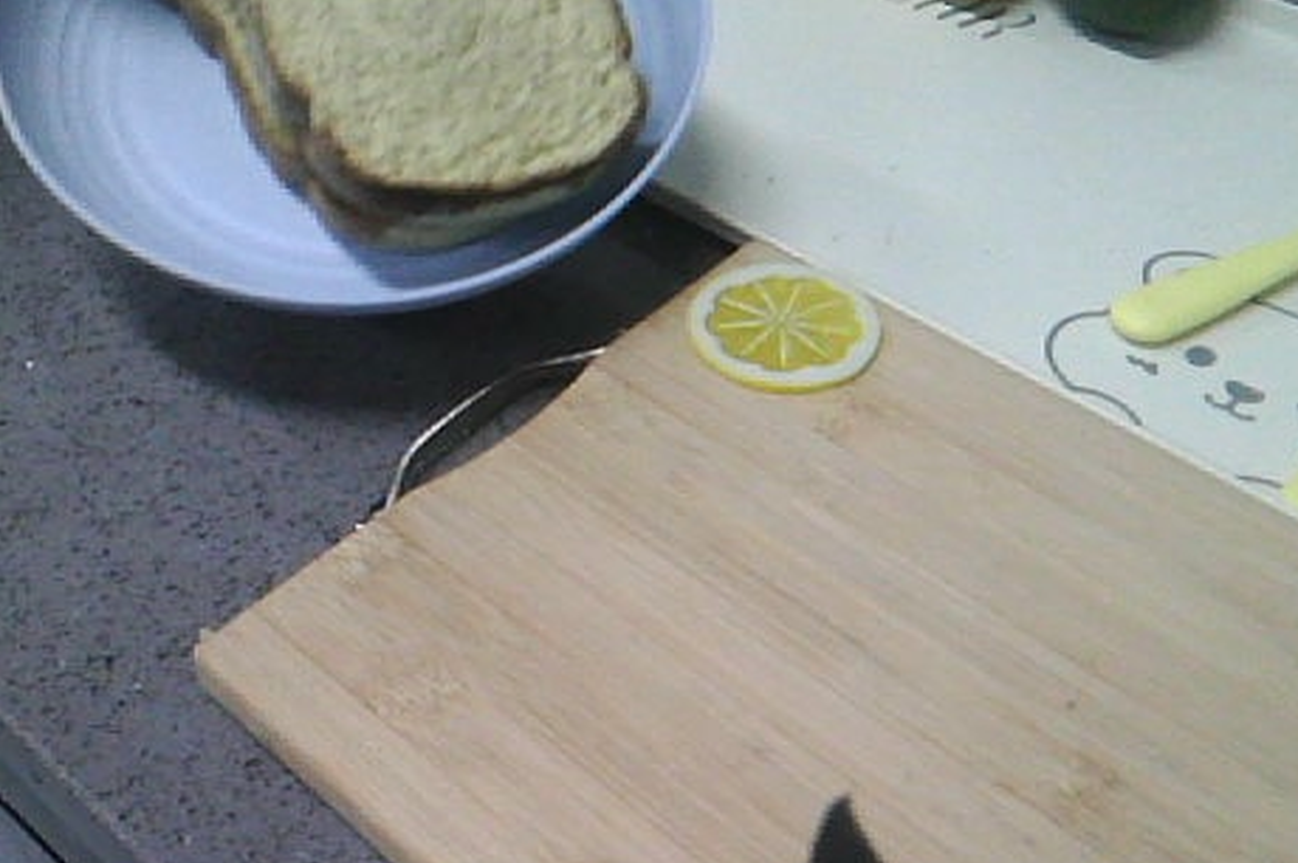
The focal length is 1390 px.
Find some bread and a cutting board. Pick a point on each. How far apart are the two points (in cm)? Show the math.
Bread: pixel (433, 94), depth: about 40.9 cm
Cutting board: pixel (591, 678), depth: about 34.9 cm
Offset across the image: about 17.3 cm
Depth offset = 40.9 - 34.9 = 6.0 cm
Distance = sqrt(offset across the image^2 + depth offset^2) = sqrt(17.3^2 + 6.0^2) = 18.3 cm
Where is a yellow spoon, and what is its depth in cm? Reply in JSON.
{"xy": [1161, 311], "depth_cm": 44.5}
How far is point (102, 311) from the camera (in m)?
0.47
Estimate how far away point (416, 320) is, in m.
0.46
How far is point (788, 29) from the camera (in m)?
0.57
